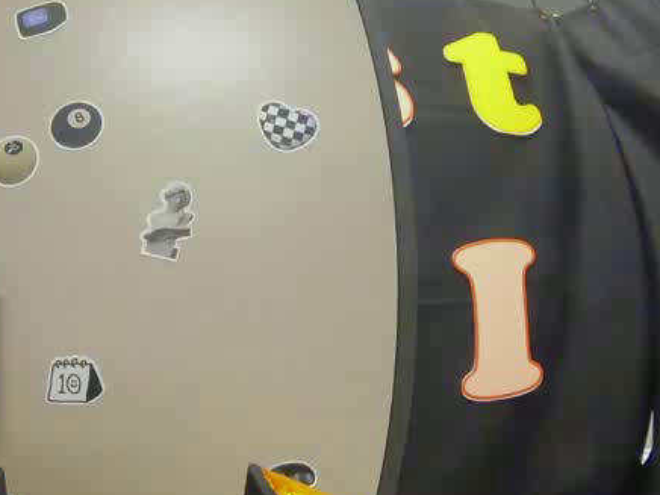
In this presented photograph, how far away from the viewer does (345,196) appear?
398 mm

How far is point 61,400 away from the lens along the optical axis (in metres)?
0.31

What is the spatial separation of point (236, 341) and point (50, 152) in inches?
8.92

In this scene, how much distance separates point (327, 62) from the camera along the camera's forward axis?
16.39 inches

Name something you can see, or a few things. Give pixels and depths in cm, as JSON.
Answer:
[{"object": "tall beige shoe cabinet", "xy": [173, 323], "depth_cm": 34.6}]

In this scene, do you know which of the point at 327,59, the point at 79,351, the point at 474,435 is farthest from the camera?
the point at 474,435

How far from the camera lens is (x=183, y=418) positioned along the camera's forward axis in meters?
0.34

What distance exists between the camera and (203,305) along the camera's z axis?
355 mm

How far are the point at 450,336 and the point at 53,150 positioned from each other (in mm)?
818

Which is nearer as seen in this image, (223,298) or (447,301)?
(223,298)

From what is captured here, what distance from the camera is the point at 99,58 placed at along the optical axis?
1.199ft

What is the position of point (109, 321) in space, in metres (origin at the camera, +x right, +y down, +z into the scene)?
(-0.159, 0.063, 0.333)

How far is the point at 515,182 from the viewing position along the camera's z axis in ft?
3.24

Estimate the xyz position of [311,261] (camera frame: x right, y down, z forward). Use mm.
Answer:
(-14, 12, 382)

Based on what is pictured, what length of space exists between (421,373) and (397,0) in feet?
3.13

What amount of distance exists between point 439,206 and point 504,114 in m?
0.28

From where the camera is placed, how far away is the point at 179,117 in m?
0.37
